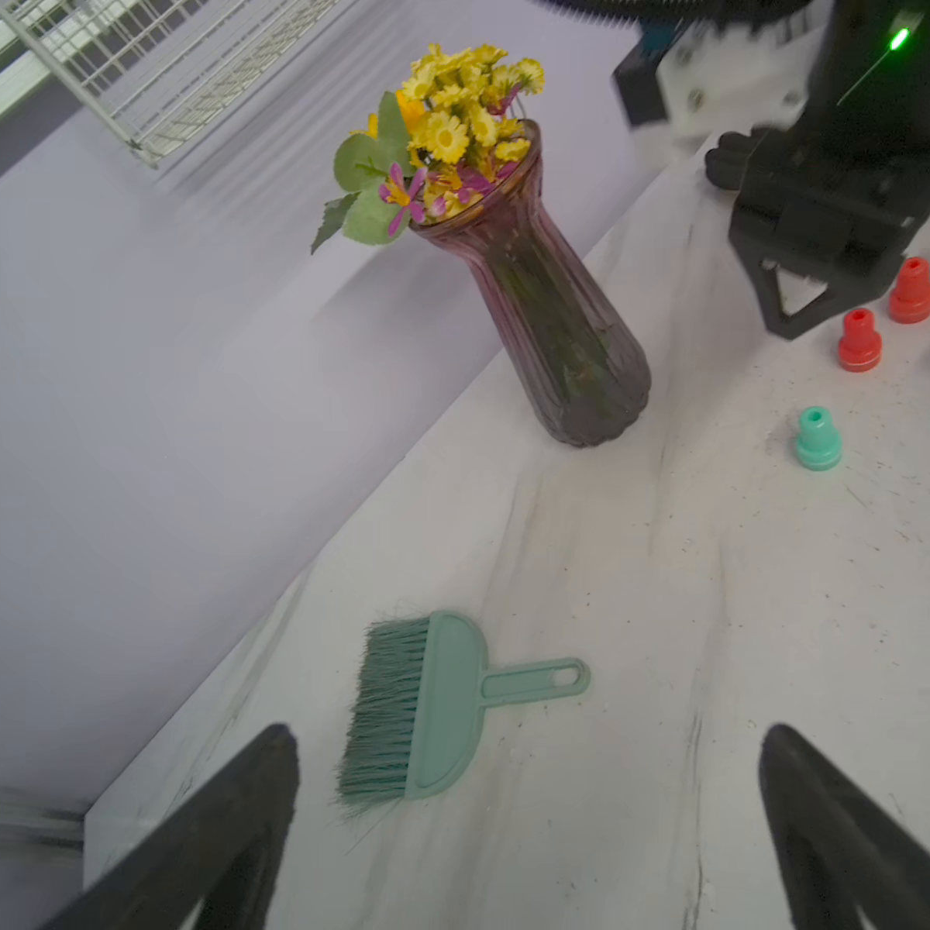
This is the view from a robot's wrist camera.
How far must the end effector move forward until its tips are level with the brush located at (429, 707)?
Approx. 19.6 centimetres
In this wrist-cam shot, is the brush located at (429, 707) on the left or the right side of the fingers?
Left
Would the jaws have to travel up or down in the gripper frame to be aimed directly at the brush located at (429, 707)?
Down
